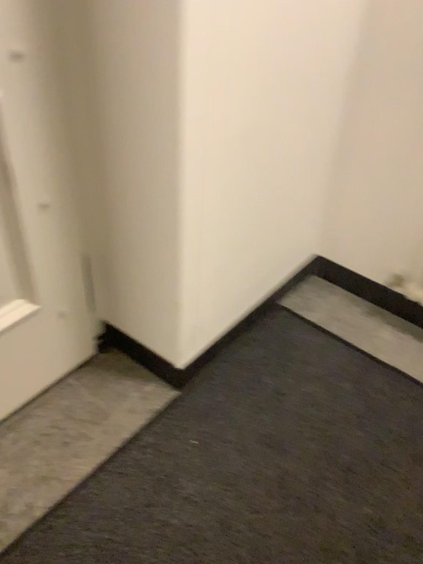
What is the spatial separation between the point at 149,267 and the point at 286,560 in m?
0.79

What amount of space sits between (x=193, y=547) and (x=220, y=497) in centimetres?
14

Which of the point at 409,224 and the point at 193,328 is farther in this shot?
the point at 409,224

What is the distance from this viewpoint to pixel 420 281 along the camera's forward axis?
6.13 feet

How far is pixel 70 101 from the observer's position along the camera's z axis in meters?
1.36

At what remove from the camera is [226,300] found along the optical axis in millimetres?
1764

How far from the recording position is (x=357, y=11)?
1582 millimetres

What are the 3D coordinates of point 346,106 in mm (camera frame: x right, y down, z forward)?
(419, -543, 1774)

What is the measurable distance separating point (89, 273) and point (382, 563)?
1.07 meters

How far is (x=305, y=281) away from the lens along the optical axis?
84.3 inches

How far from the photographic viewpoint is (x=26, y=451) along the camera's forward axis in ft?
5.13

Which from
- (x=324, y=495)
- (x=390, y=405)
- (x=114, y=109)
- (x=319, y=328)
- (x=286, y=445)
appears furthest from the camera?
(x=319, y=328)

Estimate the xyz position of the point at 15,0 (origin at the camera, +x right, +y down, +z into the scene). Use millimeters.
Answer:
(-374, -539, 1098)

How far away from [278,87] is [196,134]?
1.04 ft

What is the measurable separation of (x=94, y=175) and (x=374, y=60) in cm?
86

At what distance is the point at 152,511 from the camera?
1.44 m

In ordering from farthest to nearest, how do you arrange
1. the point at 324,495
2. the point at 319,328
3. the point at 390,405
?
the point at 319,328
the point at 390,405
the point at 324,495

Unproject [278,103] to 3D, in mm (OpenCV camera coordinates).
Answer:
(173, -462, 1488)

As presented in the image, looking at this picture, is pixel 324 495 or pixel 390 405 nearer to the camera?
pixel 324 495

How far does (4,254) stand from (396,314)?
1311mm

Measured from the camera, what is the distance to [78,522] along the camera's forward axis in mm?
1411

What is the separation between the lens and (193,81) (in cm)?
119
